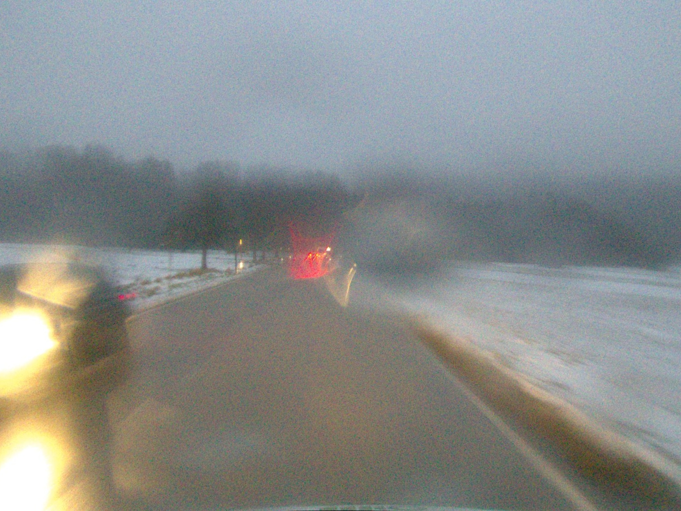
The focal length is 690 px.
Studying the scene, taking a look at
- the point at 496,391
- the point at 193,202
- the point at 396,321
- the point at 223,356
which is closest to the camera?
the point at 496,391

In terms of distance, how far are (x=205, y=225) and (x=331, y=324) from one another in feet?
126

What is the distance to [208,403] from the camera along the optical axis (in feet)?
23.2

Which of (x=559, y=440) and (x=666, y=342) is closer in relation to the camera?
(x=559, y=440)

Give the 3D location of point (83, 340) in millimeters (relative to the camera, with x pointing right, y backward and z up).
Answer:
(-3043, -8126, -960)

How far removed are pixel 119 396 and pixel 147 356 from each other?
9.40ft

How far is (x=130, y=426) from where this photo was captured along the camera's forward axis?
622cm

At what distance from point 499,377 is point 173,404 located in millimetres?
3973

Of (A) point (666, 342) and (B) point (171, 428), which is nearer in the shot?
(B) point (171, 428)

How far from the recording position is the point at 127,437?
5.95 meters

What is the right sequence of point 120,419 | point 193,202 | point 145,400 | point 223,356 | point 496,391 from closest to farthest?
point 120,419
point 145,400
point 496,391
point 223,356
point 193,202

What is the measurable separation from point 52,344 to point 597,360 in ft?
31.0

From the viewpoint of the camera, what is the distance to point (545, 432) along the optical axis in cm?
611

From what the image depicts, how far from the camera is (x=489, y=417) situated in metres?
6.52

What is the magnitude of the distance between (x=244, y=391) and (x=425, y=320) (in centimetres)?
890

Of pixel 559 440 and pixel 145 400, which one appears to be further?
pixel 145 400

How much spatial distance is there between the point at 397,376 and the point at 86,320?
388cm

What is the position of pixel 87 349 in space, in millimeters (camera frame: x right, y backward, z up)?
(-3131, -8493, -1106)

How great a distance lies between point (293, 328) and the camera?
14.2m

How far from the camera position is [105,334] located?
29.9 feet

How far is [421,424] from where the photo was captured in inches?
249

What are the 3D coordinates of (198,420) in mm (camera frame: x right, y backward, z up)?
(-1330, -6447, -1477)

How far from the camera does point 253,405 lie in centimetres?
687
